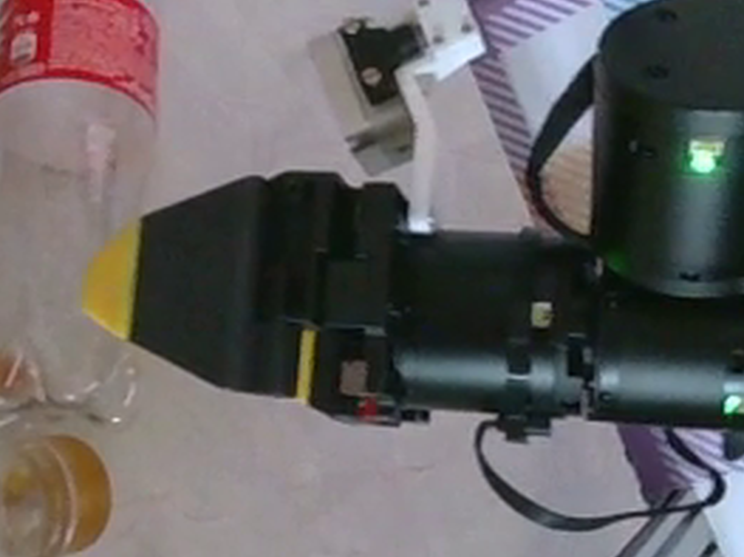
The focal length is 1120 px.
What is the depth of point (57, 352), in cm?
41.7
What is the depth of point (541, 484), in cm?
65.9
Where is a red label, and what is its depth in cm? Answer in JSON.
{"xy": [66, 26], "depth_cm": 39.7}
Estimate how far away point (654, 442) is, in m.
0.82
